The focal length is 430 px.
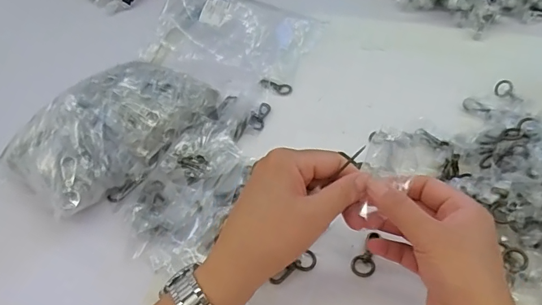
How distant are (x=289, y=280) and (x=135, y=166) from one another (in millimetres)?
226

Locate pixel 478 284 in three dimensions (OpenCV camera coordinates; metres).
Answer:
(0.136, 0.087, 0.280)

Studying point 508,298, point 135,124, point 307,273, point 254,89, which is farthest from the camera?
point 254,89

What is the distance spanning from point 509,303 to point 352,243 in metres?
0.166

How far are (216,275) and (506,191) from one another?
28.3cm

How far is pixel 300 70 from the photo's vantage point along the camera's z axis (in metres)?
0.628

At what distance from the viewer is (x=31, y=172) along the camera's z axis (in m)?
0.480

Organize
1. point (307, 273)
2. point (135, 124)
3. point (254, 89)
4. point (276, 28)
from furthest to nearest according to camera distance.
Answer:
point (276, 28), point (254, 89), point (135, 124), point (307, 273)

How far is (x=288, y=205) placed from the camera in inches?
12.43

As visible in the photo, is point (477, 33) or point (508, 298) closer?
point (508, 298)

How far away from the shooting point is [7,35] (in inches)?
36.62

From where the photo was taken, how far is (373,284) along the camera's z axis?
39.9cm

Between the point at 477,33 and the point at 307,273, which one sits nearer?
the point at 307,273

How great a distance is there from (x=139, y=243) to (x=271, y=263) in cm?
18.9

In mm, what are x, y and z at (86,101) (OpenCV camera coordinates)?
(-215, -59, 497)

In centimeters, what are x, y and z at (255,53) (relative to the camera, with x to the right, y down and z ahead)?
(-2.3, -14.6, 63.2)

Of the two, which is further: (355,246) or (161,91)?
(161,91)

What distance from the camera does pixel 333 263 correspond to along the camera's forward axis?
41.9cm

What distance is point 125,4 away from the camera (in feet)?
2.710

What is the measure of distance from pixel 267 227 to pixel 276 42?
39.9cm

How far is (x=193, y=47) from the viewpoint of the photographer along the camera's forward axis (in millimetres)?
643

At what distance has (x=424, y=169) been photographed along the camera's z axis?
0.486 m

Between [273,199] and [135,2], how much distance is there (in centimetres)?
66.9
